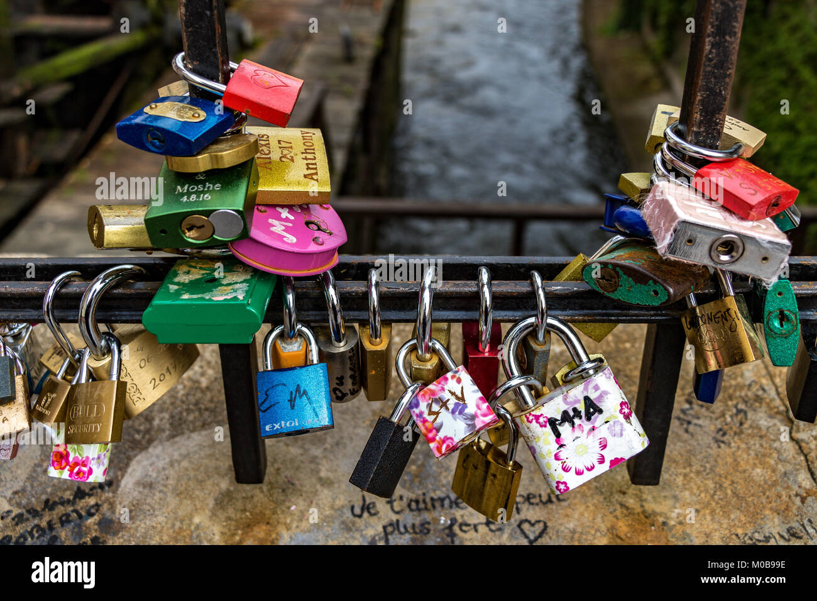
Q: In the actual world, the brass padlock @ (x=376, y=347) is how far from the green padlock @ (x=209, y=302)? Reply in plain English.
A: Between the brass padlock @ (x=376, y=347) and the green padlock @ (x=209, y=302), the distance is 0.079 m.
Q: Tell me the actual length of the red padlock @ (x=733, y=182). Reply in plain English.
A: The maximum extent of the red padlock @ (x=733, y=182) is roughly 0.057 m.
Q: Determine the length of the silver padlock @ (x=337, y=345). Reply in plain English.
A: The true length of the silver padlock @ (x=337, y=345), not its pixel size, is 0.061 m.
Q: I need the length of the brass padlock @ (x=376, y=347). Reply in plain English.
A: Taking its longest dimension, the brass padlock @ (x=376, y=347) measures about 0.059 m.
Q: I need the width of the white floral padlock @ (x=574, y=415). Reply in plain English.
A: The real-world width of the white floral padlock @ (x=574, y=415) is close to 0.047 m.
Q: Okay, and how long is the white floral padlock @ (x=574, y=415)? Reply in plain English.
A: The length of the white floral padlock @ (x=574, y=415) is about 0.074 m.
